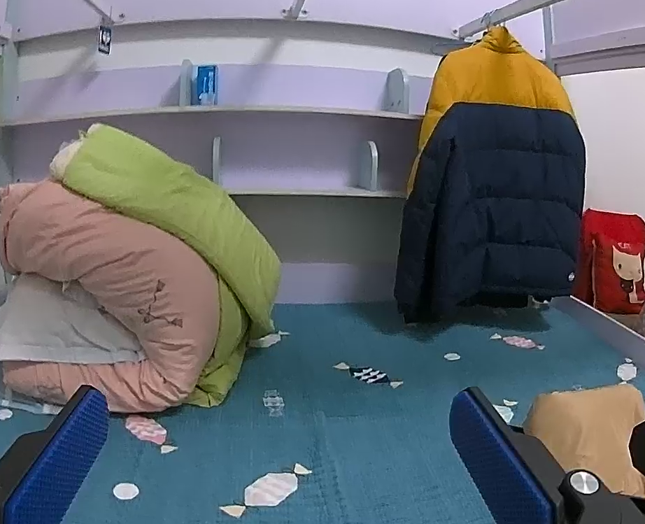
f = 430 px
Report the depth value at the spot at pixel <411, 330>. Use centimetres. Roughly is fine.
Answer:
Its depth is about 124 cm.
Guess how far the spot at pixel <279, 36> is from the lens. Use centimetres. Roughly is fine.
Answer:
Somewhere near 120 cm.
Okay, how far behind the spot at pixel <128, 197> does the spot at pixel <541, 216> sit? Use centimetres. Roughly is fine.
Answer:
The spot at pixel <541, 216> sits 31 cm further back.
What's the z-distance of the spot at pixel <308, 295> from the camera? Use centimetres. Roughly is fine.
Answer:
Estimated at 141 cm.
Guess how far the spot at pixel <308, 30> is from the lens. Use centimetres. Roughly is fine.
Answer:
The depth is 121 cm.
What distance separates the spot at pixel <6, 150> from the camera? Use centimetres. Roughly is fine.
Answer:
That's 107 cm.
